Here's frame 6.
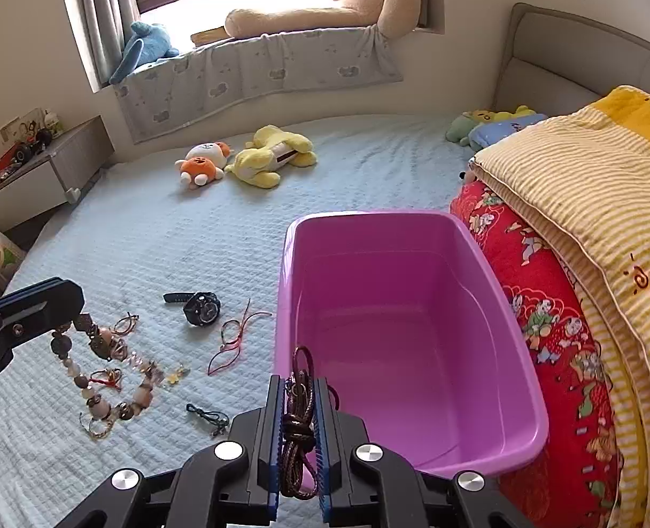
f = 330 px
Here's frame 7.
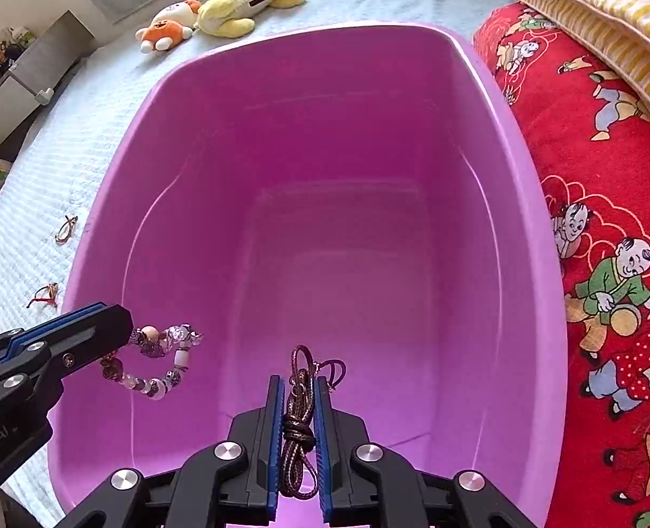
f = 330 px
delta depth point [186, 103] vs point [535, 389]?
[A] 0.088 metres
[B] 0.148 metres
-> B
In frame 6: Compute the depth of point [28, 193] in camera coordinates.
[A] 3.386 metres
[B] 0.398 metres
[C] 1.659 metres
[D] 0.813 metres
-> D
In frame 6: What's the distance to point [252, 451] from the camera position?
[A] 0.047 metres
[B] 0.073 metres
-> B
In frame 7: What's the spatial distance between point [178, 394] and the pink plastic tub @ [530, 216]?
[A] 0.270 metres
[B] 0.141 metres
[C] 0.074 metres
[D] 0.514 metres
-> A
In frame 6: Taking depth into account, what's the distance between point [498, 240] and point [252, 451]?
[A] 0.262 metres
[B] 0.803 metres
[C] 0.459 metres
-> C
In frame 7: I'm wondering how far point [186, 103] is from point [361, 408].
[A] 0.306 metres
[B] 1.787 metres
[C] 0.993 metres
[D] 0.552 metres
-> A
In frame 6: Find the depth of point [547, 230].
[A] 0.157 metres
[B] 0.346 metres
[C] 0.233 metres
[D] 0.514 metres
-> B
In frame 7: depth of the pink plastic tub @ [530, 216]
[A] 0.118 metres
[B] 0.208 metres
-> A
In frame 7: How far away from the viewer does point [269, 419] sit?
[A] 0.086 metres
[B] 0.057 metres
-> A
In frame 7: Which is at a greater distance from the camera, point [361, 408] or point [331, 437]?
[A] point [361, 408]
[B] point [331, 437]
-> A
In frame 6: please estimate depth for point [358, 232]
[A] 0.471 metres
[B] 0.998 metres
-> A
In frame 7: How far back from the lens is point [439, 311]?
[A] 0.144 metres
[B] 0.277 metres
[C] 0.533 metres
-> B
